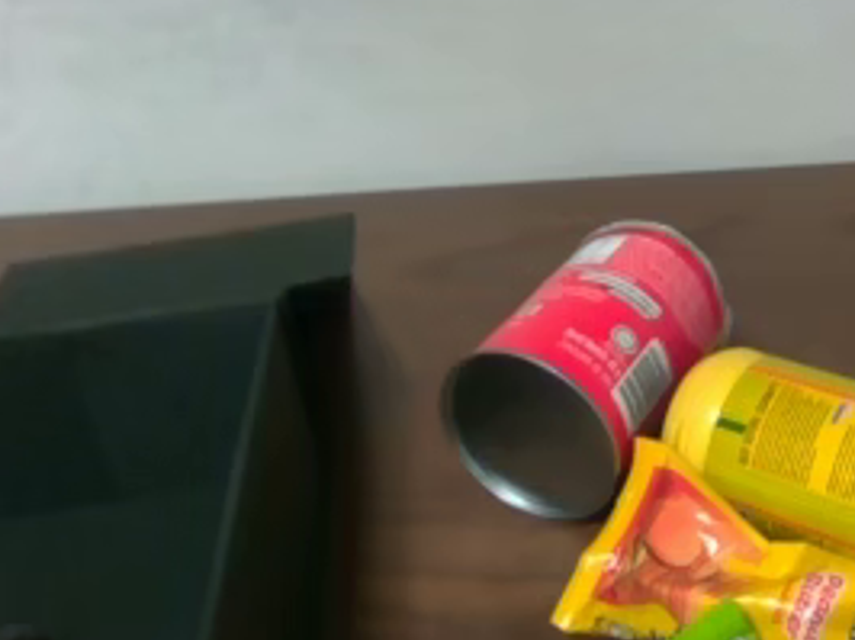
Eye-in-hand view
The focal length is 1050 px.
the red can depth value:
0.337 m
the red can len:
0.119 m
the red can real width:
0.060 m
